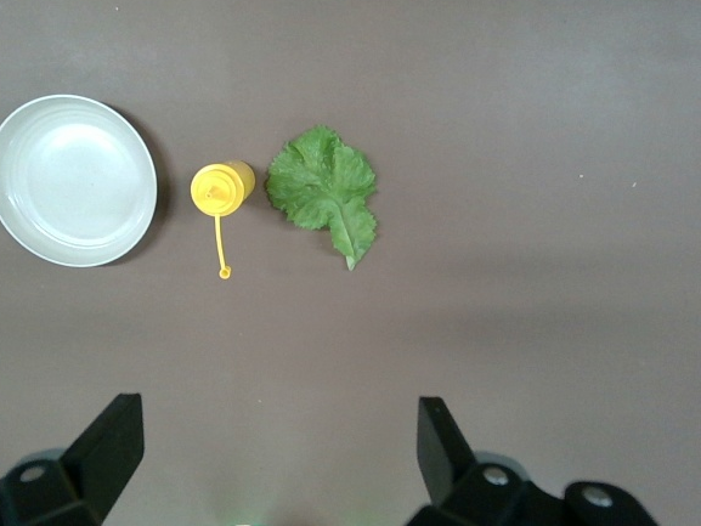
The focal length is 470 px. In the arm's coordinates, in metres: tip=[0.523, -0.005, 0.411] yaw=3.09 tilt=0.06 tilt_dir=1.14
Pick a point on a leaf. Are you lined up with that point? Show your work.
Leaf: at (321, 179)
Going straight down, the gripper lands at: (309, 230)
Offset right in the image ≈ 0.014 m
Offset up in the image ≈ 0.059 m
Image right, in the arm's axes = (cos(yaw), sin(yaw)) = (cos(3.09), sin(3.09)) = (-0.999, 0.052)
Image up, in the arm's axes = (-sin(yaw), cos(yaw)) = (-0.052, -0.999)
Move = offset right × image right + offset up × image up = 0.014 × (-0.999, 0.052) + 0.059 × (-0.052, -0.999) = (-0.017, -0.058) m
Goal = tip + move = (0.523, -0.005) + (-0.017, -0.058) = (0.506, -0.063) m
Length of the move = √((-0.017)² + (-0.058)²) = 0.060 m
Lined up (within 0.02 m)? 0.060 ≥ 0.02, so no
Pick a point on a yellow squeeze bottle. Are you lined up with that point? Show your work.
Yellow squeeze bottle: at (221, 186)
Going straight down, the gripper lands at: (309, 230)
Offset right in the image ≈ -0.073 m
Offset up in the image ≈ 0.061 m
Image right, in the arm's axes = (cos(yaw), sin(yaw)) = (cos(3.09), sin(3.09)) = (-0.999, 0.052)
Image up, in the arm's axes = (-sin(yaw), cos(yaw)) = (-0.052, -0.999)
Move = offset right × image right + offset up × image up = -0.073 × (-0.999, 0.052) + 0.061 × (-0.052, -0.999) = (0.070, -0.065) m
Goal = tip + move = (0.523, -0.005) + (0.070, -0.065) = (0.593, -0.070) m
Length of the move = √(0.070² + (-0.065)²) = 0.096 m
Lined up (within 0.02 m)? 0.096 ≥ 0.02, so no
